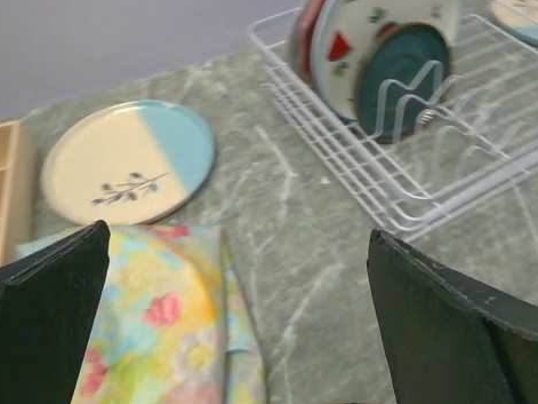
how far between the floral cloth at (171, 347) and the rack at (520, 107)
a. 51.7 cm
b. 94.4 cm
a. 51.7 cm
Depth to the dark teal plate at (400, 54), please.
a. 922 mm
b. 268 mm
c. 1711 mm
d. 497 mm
d. 497 mm
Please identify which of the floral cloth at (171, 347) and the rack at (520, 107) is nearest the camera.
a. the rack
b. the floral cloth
b. the floral cloth
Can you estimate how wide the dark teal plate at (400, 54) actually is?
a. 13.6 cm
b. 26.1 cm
a. 13.6 cm
